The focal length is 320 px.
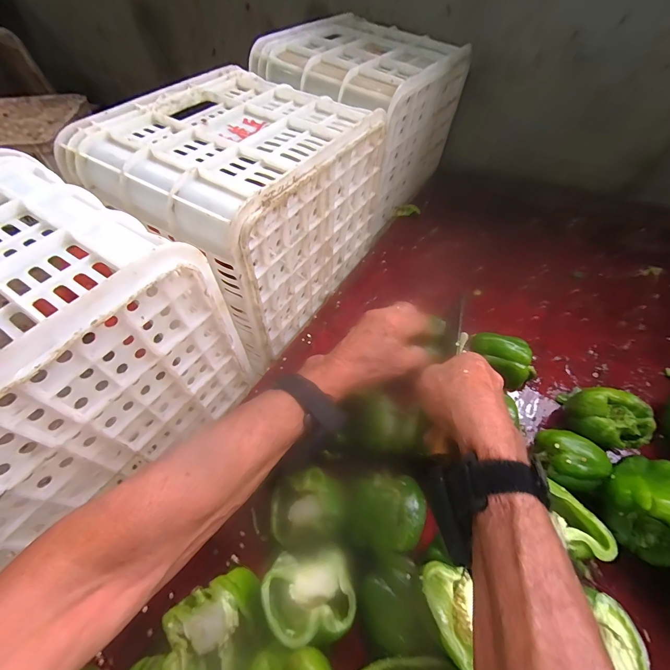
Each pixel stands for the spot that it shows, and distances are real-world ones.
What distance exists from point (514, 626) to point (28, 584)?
24.1 centimetres

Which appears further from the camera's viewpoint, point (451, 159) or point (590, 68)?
point (451, 159)

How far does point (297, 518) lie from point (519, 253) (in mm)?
580

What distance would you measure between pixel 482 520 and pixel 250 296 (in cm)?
31.7

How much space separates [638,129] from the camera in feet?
1.99

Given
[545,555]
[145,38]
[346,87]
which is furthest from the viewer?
[145,38]

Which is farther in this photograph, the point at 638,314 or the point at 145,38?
the point at 145,38

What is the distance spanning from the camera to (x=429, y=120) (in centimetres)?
64.2

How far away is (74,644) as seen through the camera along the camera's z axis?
0.16 m

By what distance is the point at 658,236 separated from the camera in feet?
1.97

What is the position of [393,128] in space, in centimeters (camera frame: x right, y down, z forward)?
(9.5, -33.5, 52.7)

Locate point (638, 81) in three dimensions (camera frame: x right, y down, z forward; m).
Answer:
(0.533, -0.446, 0.569)

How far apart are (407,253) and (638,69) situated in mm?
496

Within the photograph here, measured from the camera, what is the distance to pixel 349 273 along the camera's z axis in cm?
60.7

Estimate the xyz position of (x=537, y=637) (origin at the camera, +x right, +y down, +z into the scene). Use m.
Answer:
(0.094, 0.140, 0.150)

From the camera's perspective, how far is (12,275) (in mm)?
260

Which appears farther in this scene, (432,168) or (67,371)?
(432,168)

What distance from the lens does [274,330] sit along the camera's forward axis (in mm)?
487

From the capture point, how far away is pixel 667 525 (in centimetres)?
29.4

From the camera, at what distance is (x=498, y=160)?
2.427 ft

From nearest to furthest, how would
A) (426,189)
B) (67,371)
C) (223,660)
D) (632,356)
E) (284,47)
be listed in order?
(67,371) → (223,660) → (632,356) → (284,47) → (426,189)

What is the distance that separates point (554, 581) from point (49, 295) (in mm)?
384

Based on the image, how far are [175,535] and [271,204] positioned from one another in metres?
0.30
